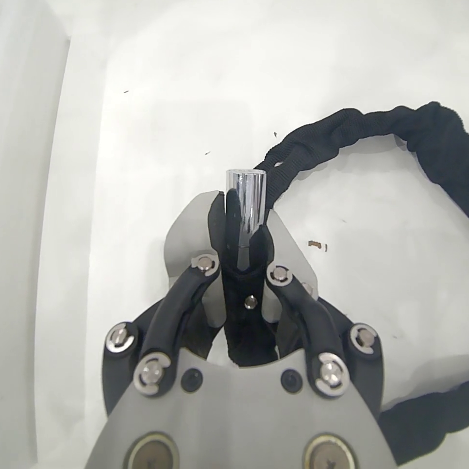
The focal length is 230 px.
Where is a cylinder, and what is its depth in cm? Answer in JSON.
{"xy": [244, 206], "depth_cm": 10.7}
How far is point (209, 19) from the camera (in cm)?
17.5
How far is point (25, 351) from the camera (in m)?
0.121
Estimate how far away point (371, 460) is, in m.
0.044
